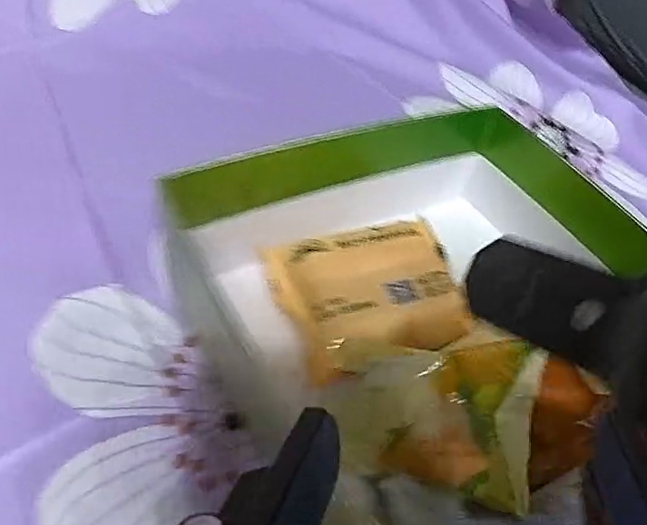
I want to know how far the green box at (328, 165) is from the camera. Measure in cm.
approx. 27.1 cm
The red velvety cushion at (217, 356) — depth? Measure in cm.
I can't spot any red velvety cushion.
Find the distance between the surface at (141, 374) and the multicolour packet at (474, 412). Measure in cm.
approx. 15.1 cm
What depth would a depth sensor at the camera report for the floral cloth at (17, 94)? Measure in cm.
approx. 37.4 cm
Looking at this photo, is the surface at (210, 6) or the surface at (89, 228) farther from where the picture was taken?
the surface at (210, 6)
